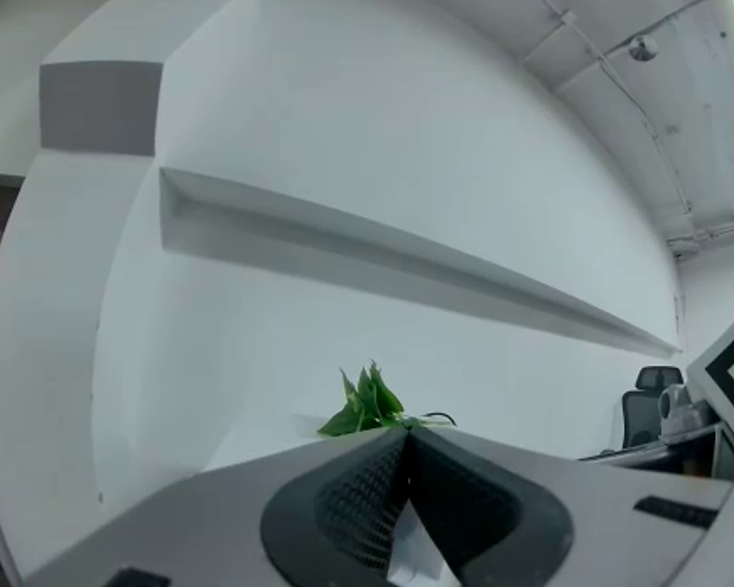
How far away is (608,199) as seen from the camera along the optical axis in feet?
4.53

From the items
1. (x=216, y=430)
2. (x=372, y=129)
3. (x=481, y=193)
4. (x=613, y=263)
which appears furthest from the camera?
(x=613, y=263)

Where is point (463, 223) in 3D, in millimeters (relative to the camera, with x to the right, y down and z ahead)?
(308, -233, 776)

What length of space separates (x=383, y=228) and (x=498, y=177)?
0.59m

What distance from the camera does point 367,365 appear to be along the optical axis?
2.539 ft

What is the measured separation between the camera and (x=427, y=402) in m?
0.82

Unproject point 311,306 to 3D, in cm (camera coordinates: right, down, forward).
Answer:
(-16.5, 3.7, 75.5)

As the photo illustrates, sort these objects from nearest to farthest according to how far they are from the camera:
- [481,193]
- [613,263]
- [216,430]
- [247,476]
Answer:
[247,476] → [216,430] → [481,193] → [613,263]

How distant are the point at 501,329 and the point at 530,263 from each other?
1.011 feet

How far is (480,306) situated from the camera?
3.160 feet

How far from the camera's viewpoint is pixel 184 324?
634mm

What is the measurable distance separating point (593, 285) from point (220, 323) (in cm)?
163.6

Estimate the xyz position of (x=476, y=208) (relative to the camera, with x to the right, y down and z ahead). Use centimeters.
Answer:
(37.4, -30.4, 81.2)

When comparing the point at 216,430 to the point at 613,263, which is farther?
the point at 613,263

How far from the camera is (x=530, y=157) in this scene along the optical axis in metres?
1.03

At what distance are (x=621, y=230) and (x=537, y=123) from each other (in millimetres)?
1134

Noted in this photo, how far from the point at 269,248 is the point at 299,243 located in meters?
0.09

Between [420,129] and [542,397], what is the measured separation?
1308mm

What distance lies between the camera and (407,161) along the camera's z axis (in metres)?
0.75

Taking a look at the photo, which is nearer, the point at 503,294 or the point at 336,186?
the point at 336,186

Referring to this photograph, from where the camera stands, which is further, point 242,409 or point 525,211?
point 525,211

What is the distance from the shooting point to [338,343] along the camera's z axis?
760 millimetres

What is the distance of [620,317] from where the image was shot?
1129 mm
